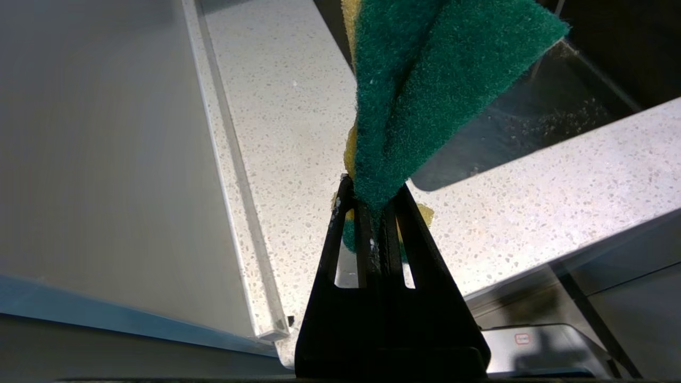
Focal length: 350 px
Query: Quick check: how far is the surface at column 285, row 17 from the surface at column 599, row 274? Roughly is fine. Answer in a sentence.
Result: The segment joining the surface at column 285, row 17 and the surface at column 599, row 274 has a length of 96 centimetres.
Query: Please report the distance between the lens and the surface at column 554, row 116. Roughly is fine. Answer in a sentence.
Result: The surface at column 554, row 116 sits 64 centimetres from the camera.
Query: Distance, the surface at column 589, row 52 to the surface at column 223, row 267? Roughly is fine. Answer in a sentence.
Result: In the real scene, the surface at column 589, row 52 and the surface at column 223, row 267 are separated by 79 centimetres, point to point.
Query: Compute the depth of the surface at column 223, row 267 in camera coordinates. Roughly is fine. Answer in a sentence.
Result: From the viewpoint of this photo, the surface at column 223, row 267 is 25 centimetres away.
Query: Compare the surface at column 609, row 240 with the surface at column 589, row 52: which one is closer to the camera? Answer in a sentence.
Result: Of the surface at column 609, row 240 and the surface at column 589, row 52, the lower depth value goes to the surface at column 609, row 240.
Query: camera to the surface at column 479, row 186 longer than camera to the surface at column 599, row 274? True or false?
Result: False
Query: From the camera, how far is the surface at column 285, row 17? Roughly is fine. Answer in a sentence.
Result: The camera sees the surface at column 285, row 17 at a depth of 49 centimetres.
